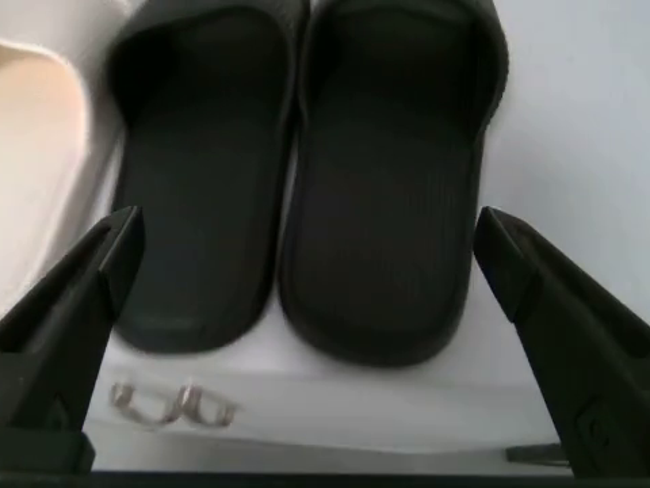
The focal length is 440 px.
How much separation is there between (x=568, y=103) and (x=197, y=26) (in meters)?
0.208

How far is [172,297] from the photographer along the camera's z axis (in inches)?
7.72

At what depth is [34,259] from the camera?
0.193m

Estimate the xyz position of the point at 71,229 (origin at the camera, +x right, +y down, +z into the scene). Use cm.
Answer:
(-12.8, -0.7, 21.4)

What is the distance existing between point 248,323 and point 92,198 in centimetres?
11.1

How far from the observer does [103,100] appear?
0.231m

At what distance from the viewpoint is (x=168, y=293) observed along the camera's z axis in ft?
0.645

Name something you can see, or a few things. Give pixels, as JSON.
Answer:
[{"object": "black slippers", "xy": [392, 163]}]

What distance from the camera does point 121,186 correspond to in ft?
0.723

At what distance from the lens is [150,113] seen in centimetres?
23.3

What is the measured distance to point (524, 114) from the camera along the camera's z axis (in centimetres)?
25.9

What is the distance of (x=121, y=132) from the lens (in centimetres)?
24.3

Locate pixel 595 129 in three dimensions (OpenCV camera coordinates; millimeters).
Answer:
(147, -63, 257)

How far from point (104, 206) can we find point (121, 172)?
20 millimetres
